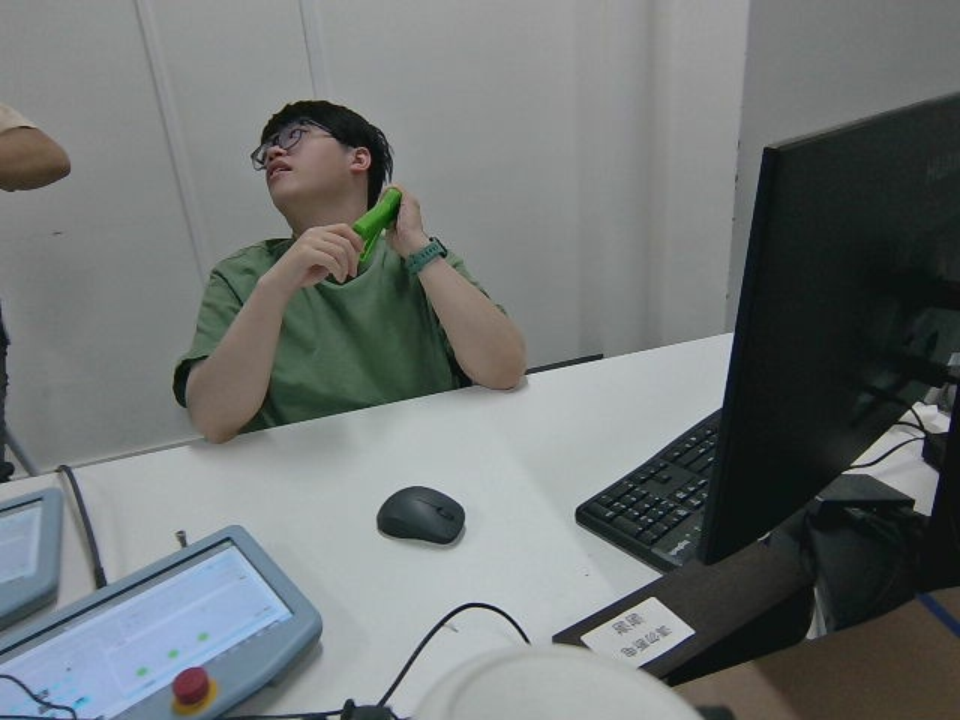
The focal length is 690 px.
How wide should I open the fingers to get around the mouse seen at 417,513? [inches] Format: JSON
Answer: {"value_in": 2.4}
